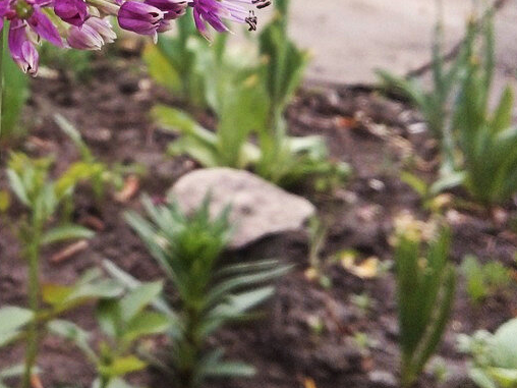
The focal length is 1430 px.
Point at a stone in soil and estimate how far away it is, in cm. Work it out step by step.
Position in the image: (242, 203)
Endpoints: (175, 183), (306, 220)
Span in the image = √((306 − 175)² + (220 − 183)²) = 136 px
Physical span ≈ 13.0 cm
Distance from the camera = focal length × physical span ÷ span in the image = 1430 × 13.0 ÷ 136 = 136.7 cm
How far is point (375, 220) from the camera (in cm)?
150.1
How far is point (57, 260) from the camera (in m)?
1.426
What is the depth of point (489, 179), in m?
1.474
